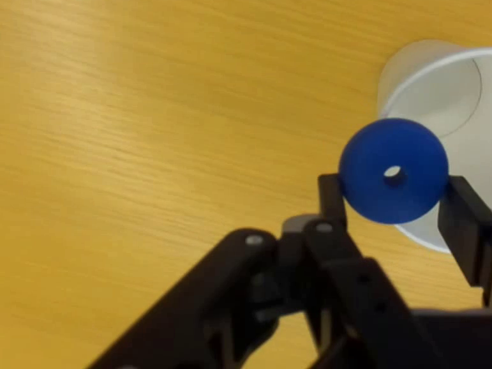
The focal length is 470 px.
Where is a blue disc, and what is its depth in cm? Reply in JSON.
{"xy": [392, 157], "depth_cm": 15.8}
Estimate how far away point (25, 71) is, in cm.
28.5
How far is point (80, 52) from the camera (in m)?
0.28
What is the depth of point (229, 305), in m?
0.10
